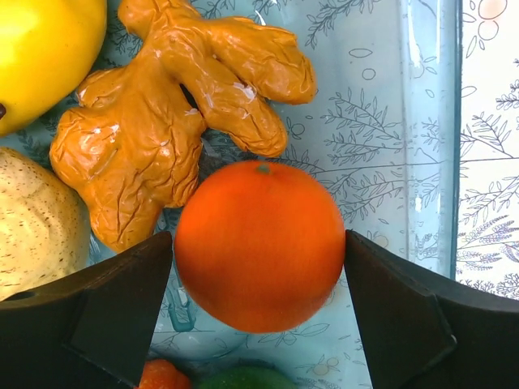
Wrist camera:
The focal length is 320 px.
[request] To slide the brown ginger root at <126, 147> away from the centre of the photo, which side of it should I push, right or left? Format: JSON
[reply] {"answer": "right"}
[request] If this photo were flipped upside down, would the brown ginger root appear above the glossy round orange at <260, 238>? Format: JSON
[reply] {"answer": "no"}
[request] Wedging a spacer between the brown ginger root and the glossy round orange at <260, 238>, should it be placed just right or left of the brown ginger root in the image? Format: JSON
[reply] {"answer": "right"}
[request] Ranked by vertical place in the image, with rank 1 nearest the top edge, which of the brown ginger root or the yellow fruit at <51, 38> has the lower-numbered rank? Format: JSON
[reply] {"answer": "the yellow fruit"}
